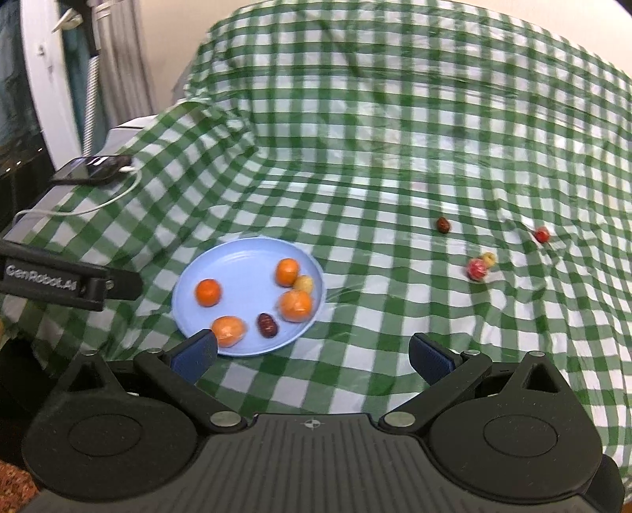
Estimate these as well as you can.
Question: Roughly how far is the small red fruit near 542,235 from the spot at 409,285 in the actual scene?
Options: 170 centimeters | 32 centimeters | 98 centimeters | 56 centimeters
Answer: 32 centimeters

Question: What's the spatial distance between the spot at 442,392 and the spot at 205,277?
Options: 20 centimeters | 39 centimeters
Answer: 39 centimeters

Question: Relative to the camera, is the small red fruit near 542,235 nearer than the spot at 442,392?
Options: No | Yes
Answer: No

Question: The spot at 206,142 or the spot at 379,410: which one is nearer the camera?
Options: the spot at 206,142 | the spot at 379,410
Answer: the spot at 379,410

